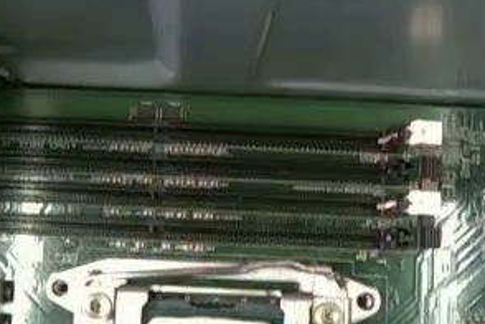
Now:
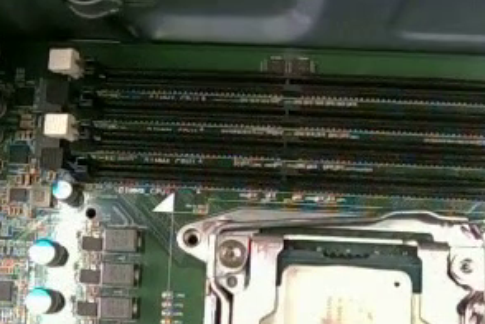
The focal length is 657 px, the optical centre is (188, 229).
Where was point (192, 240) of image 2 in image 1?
[61, 290]
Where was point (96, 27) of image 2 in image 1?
out of view
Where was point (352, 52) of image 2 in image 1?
[222, 98]
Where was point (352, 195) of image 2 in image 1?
[219, 245]
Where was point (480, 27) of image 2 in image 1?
[344, 78]
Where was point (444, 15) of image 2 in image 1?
[305, 69]
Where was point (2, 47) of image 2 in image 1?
out of view
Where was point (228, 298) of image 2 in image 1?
out of view
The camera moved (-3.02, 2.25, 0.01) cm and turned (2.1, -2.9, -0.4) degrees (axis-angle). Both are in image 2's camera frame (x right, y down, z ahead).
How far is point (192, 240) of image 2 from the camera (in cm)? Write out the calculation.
Match in image 1: (61, 290)
Lens distortion: small
Without the rotation = (61, 290) rotated by (-2.1, 2.9, 0.4) degrees = (94, 313)
Disparity in x = 94 − 192 = -98 px
Pixels from centre = 94 − 188 = -94 px
Depth = (focal length × move right − pixels from centre × move ahead) ÷ disparity = (657 × (-3.02) − (-94) × 0.01) ÷ (-98) = (-1984.14 − (-0.94)) ÷ (-98) = -1983.2 ÷ (-98) = 20.2 cm
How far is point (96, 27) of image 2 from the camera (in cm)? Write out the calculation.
Match in image 1: out of view, so can't triangulate
Estimated depth ≈ 20.9 cm
